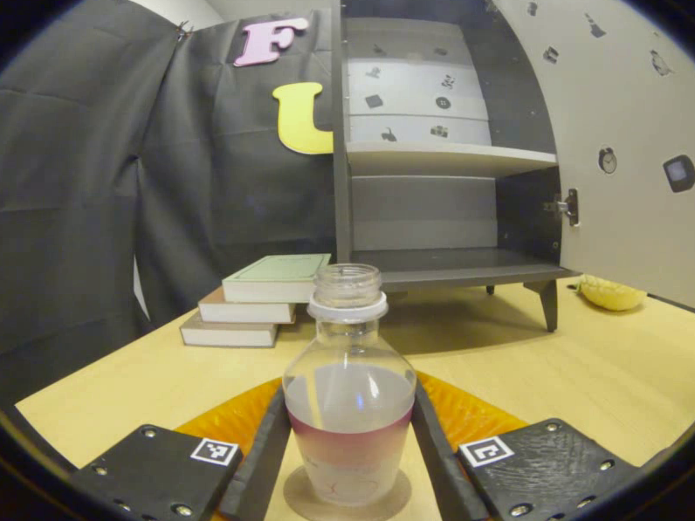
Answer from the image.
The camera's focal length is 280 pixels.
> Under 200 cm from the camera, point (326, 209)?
yes
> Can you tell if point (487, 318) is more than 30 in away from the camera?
no
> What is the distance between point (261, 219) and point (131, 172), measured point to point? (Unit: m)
roughly 0.520 m
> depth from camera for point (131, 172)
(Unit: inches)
roughly 26.9 in
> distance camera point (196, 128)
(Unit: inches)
roughly 29.7 in
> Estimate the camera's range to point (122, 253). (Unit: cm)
roughly 66.1 cm
